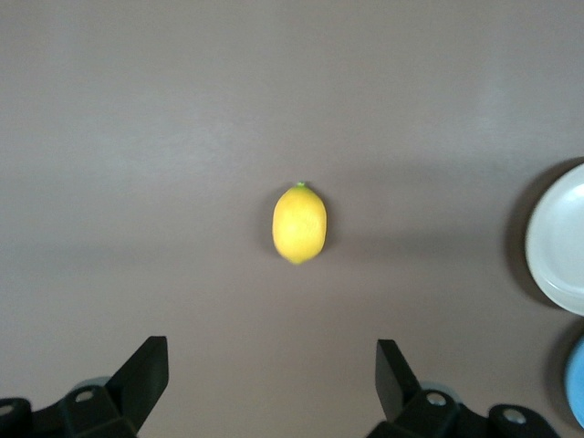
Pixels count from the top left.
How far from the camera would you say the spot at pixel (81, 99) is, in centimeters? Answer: About 42.4 centimeters.
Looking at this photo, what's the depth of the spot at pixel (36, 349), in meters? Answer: About 0.480 meters.
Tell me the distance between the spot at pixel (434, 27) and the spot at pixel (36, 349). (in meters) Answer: About 0.655 meters.
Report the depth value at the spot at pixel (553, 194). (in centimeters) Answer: About 41.6 centimeters.
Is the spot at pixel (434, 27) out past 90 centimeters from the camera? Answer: No.
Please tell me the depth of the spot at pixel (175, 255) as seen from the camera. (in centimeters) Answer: About 45.5 centimeters.
